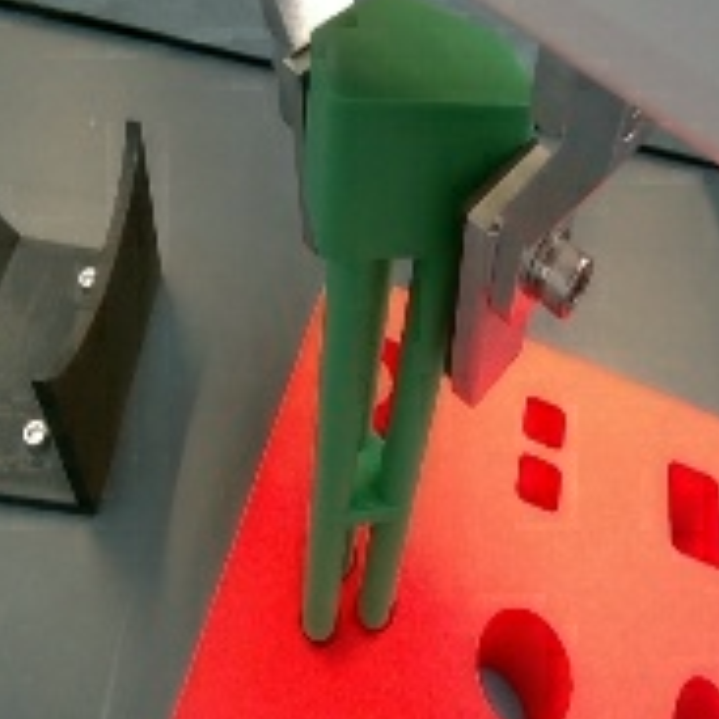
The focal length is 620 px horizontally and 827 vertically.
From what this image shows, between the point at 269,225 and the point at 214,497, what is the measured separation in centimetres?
14.5

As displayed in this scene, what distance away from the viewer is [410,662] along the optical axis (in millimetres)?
212

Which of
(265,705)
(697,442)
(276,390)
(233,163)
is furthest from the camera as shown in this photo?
(233,163)

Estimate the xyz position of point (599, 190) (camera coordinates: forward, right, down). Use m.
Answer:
(0.442, 0.173, -0.091)

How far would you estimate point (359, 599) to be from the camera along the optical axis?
0.675 feet

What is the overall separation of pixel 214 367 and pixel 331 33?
224 millimetres

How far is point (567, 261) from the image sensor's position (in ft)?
0.35

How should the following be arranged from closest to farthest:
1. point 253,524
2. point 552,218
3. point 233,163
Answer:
point 552,218 < point 253,524 < point 233,163

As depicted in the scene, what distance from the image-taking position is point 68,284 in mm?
332

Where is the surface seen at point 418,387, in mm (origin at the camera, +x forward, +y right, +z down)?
(146, 14, 5)

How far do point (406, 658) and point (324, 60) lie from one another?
0.515ft

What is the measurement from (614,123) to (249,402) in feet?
0.82

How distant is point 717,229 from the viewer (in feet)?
1.43

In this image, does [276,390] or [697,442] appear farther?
[276,390]

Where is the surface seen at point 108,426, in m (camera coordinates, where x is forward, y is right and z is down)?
(0.286, -0.116, 0.023)

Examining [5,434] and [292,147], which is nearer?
[5,434]

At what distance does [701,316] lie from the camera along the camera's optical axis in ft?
1.28

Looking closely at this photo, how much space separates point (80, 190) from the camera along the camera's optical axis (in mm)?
378

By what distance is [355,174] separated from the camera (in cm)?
11.4

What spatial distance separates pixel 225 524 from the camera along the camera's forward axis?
0.933ft

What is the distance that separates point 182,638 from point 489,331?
0.19m

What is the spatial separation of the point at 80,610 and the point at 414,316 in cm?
19.8

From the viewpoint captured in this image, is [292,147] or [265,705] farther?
[292,147]
